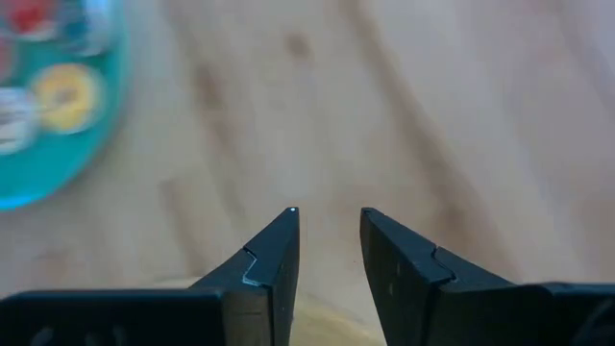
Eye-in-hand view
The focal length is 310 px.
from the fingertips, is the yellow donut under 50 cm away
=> Yep.
